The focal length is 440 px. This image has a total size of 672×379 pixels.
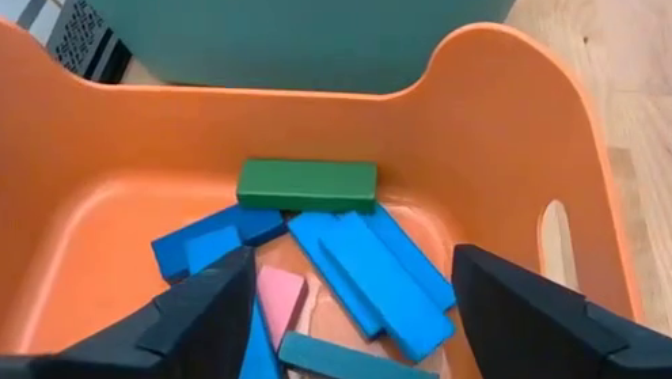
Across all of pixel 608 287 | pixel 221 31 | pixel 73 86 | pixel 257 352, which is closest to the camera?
pixel 608 287

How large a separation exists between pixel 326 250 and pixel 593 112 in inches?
5.35

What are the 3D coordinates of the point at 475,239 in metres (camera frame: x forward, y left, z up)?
(0.231, -0.072, -0.026)

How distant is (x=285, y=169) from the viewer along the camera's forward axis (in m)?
0.249

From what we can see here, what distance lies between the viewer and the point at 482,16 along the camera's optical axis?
21.4 centimetres

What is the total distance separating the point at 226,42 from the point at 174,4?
0.034 m

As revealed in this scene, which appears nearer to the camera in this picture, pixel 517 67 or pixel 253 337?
pixel 517 67

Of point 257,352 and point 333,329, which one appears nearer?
point 257,352

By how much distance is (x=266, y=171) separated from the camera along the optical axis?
9.77 inches

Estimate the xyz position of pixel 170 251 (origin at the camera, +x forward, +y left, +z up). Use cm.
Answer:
(23.7, 9.1, -3.4)

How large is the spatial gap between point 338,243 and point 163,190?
0.385ft

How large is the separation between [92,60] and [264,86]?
5.05 inches

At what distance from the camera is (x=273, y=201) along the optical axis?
24.4 cm

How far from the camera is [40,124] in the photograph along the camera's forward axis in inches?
8.53

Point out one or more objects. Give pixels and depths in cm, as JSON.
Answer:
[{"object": "pink block", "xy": [278, 303], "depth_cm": 22.2}, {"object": "green bar", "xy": [306, 184], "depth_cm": 24.3}]

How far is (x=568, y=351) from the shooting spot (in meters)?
0.066

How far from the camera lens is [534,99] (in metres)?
0.176

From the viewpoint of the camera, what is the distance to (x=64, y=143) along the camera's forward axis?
233mm
